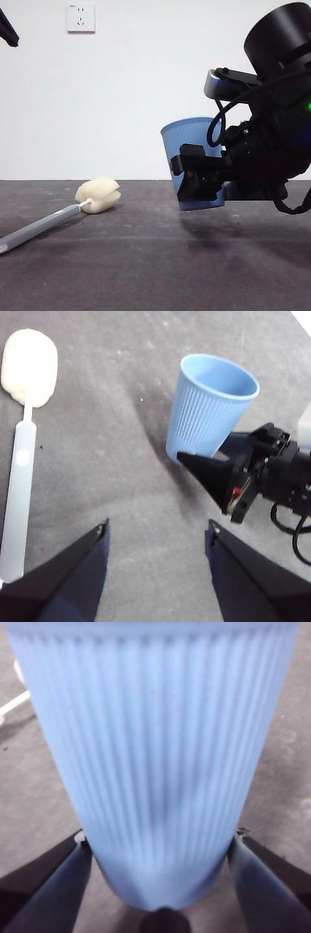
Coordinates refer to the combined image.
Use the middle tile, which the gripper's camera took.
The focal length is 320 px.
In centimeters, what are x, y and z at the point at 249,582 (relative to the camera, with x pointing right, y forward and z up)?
(2.5, 8.6, -3.1)

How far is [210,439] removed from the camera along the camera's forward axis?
33.8 cm

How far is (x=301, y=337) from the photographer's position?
89.9 cm

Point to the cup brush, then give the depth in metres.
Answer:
(20, 480), 0.292 metres

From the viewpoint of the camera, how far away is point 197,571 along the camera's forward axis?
0.35 metres

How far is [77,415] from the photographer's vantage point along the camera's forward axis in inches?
15.15

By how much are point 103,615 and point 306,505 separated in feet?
0.68

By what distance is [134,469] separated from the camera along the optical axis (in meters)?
0.38

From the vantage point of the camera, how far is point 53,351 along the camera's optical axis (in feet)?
1.19

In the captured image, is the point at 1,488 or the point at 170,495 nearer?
the point at 1,488

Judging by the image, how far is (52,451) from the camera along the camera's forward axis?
0.34 meters

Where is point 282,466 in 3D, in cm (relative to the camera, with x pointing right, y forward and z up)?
(12.1, 30.6, 0.0)

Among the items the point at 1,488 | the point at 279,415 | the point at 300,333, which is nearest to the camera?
the point at 1,488

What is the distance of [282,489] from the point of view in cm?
31.3

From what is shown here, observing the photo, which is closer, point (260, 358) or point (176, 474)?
point (176, 474)

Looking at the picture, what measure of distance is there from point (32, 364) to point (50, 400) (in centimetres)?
5.5

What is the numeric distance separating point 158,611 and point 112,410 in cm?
24.3

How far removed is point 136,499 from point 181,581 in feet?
0.32
